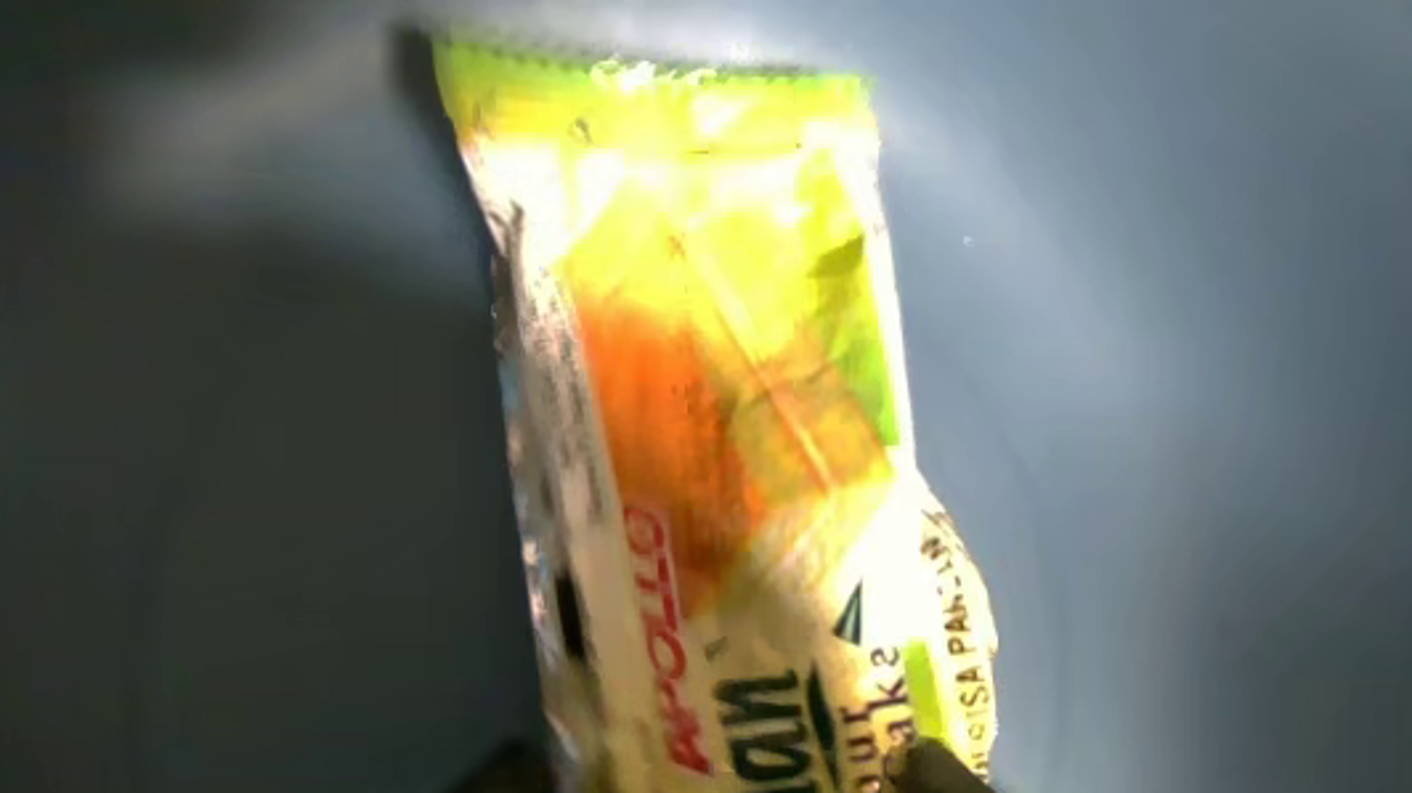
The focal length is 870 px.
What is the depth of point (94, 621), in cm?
9.2
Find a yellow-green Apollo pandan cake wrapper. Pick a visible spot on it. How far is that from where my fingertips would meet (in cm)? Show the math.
Where the fingertips would meet: at (706, 784), depth: about 9.5 cm
Yellow-green Apollo pandan cake wrapper: at (765, 611), depth: about 8.7 cm
Ahead = object depth - fingertip depth = 8.7 - 9.5 = -0.8 cm
Right of the fingertips: about 0.6 cm
Down from the fingertips: about -2.0 cm
Straight-line distance = sqrt(ahead^2 + right^2 + down^2) = sqrt((-0.8)^2 + 0.6^2 + (-2.0)^2) = 2.2 cm
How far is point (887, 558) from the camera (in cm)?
9.1
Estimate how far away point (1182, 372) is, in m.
0.108
